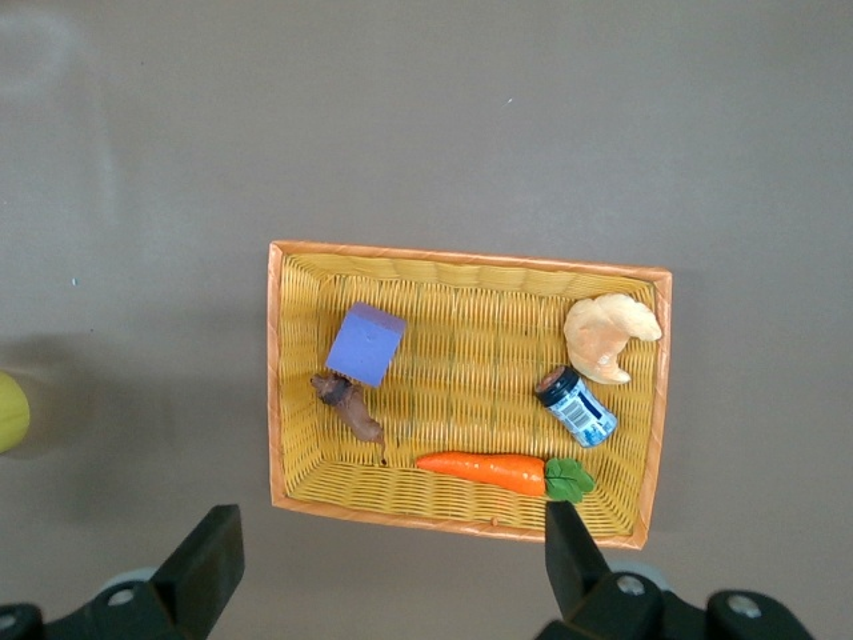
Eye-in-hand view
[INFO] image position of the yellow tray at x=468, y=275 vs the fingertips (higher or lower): higher
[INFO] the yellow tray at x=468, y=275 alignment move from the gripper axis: right: 5.4 cm / up: 6.5 cm
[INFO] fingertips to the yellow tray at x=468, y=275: 37.7 cm
